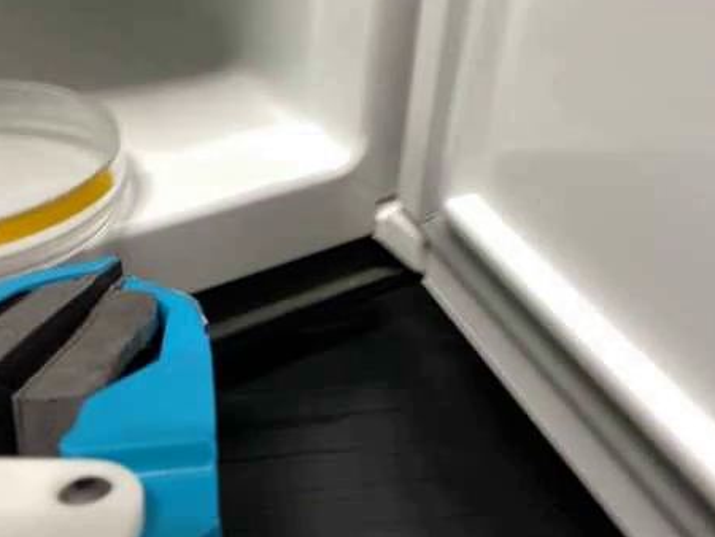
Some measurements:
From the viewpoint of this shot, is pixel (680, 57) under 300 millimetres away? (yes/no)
yes

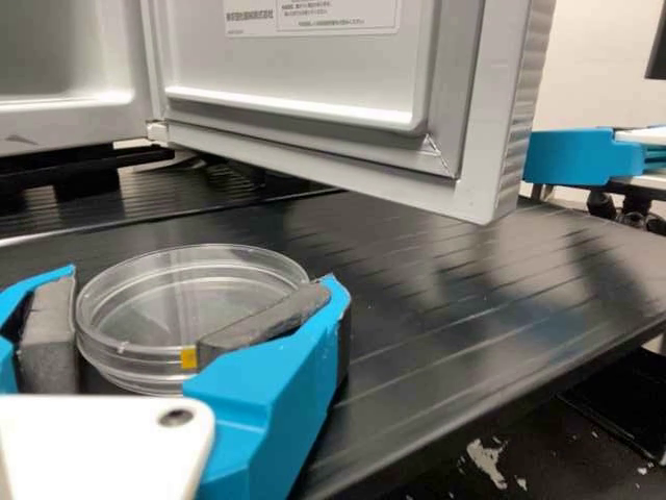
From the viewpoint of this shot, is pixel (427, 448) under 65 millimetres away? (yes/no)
no

